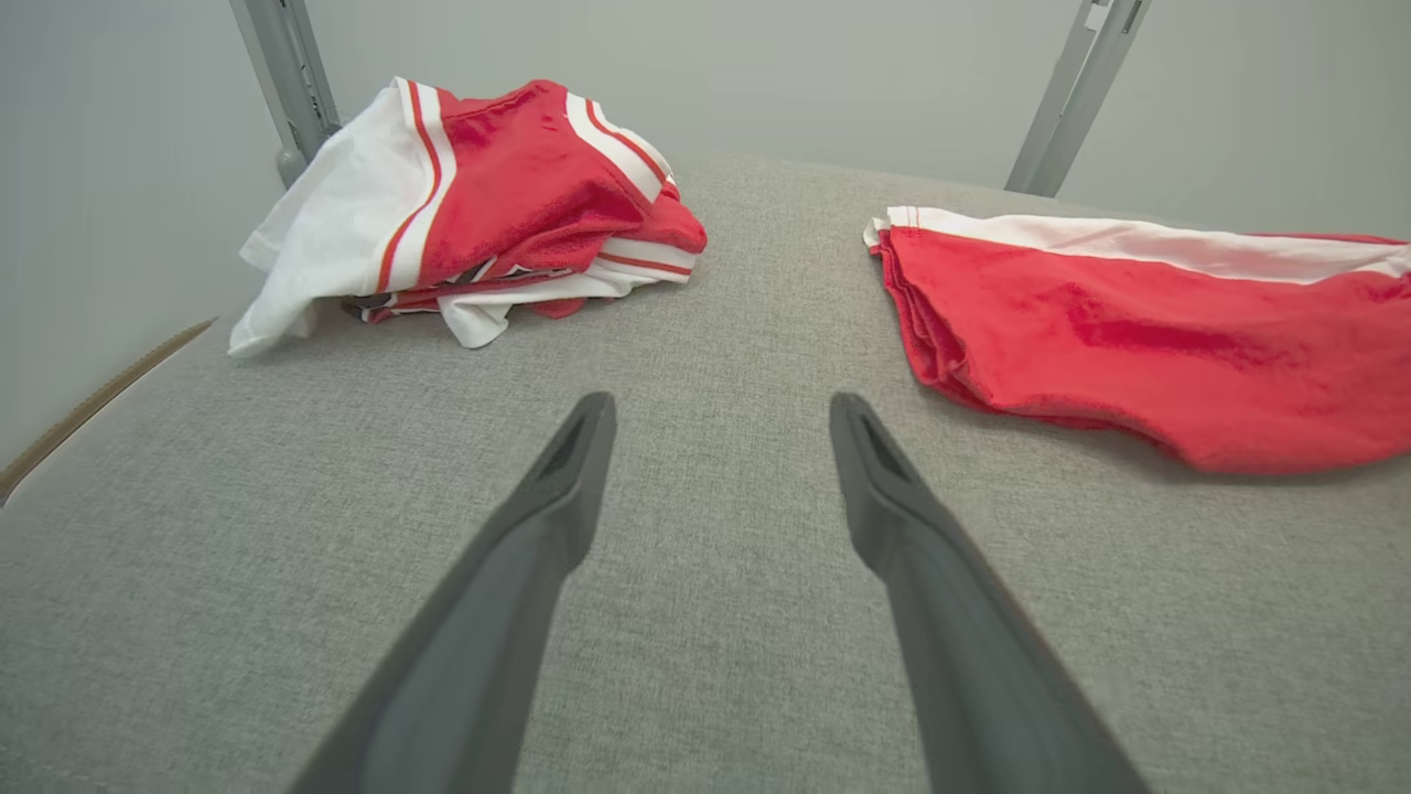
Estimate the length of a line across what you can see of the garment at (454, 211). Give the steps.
Actual span: about 19.5 cm
Endpoints: (267, 218), (678, 203)
Apparent span = sqrt((678 - 267)^2 + (218 - 203)^2) = 411 px
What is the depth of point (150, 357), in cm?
50.2
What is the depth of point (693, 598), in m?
0.17
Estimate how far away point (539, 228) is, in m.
0.22
